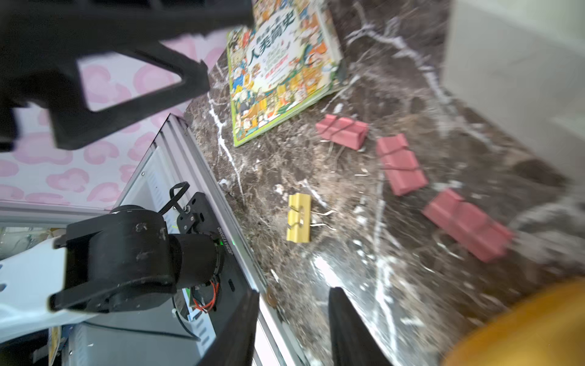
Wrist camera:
**Question:** How far is the lone yellow clip at (x=298, y=217) beyond where the jaws currently end, along the gripper axis? Report lengths in millimeters. A rough figure will do.
**Answer:** 126 mm

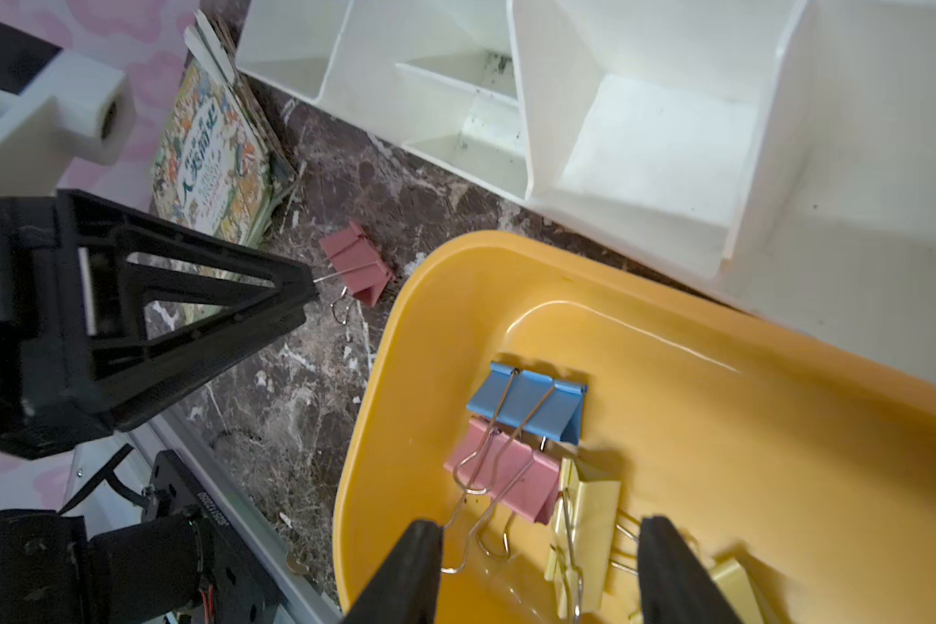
**Question:** How far is the blue clip at (x=531, y=404) beyond where the jaws currently end, along the gripper axis? Report lengths in millimeters. A rough figure will do.
**Answer:** 94 mm

